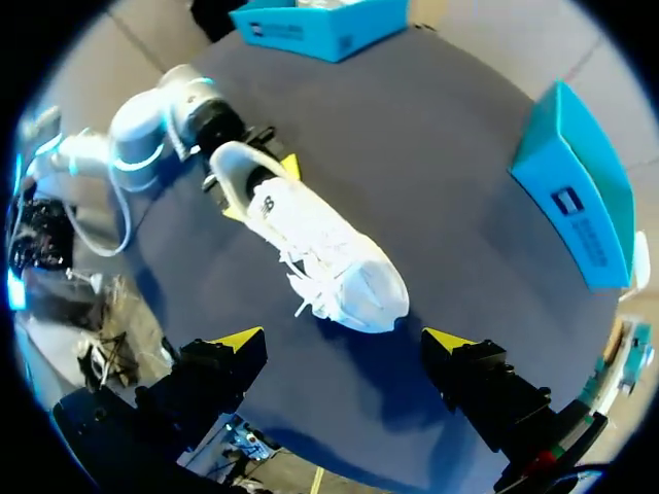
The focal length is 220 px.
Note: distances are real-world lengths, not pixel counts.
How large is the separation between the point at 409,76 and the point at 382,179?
26.0 cm

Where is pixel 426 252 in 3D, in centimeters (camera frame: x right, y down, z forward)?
(11.4, -0.1, 28.4)

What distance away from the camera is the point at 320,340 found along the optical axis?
28.2cm

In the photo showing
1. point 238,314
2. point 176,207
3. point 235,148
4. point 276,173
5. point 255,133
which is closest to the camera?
point 235,148

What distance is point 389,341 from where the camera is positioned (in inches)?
10.88

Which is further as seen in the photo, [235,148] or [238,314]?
[238,314]

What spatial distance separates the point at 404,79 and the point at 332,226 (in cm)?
35.8

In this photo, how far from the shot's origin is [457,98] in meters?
0.303

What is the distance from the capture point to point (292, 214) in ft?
0.656

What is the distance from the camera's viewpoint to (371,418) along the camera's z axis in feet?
0.870

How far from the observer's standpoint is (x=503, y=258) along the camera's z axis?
27.4 centimetres

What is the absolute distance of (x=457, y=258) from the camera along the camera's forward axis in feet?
0.919

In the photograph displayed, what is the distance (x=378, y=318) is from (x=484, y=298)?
18.1 cm

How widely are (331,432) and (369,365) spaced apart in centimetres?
14.9

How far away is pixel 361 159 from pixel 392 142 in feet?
0.193

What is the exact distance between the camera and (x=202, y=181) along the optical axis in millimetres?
319

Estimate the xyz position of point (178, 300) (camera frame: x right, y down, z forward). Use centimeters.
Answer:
(-30.0, 8.5, 30.2)

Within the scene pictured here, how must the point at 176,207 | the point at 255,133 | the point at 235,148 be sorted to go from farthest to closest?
the point at 176,207
the point at 255,133
the point at 235,148

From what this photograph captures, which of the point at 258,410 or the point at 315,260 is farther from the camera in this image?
the point at 258,410

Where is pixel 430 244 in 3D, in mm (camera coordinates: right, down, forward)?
(121, -12, 285)

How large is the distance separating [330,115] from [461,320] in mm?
386

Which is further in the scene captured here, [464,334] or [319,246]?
[464,334]

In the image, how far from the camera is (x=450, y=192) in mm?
289
